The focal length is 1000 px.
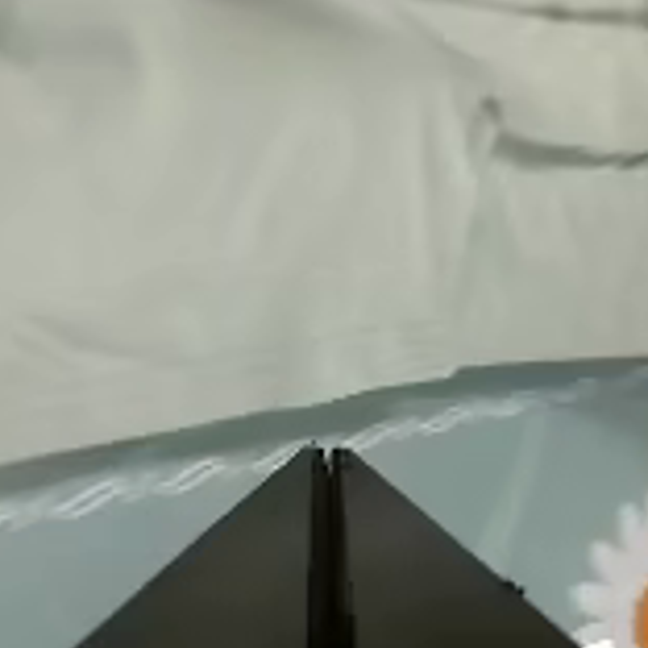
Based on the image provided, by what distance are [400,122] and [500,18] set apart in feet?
0.204

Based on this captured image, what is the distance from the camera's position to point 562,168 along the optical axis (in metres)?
0.406

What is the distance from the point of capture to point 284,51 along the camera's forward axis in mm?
341

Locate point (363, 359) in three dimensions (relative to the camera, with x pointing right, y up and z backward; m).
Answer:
(0.014, -0.013, -0.365)

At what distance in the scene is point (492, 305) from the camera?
0.393m

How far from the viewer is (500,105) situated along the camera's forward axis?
0.389 metres

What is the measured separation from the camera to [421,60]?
0.369 m

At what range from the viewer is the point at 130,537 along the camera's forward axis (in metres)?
0.325

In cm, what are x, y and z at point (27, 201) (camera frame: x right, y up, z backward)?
(-9.0, 3.7, -30.3)

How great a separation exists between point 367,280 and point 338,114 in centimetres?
6.0

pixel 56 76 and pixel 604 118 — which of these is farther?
pixel 604 118

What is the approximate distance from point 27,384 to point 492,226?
0.612ft

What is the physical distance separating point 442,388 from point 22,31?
0.195 m

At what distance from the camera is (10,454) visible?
305 mm

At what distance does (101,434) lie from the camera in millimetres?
319

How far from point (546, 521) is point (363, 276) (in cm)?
13.6

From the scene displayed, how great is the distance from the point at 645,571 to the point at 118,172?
291mm

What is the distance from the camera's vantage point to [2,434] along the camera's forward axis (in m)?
0.304

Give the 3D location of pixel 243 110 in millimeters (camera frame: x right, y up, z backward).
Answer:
(-27, 72, -336)
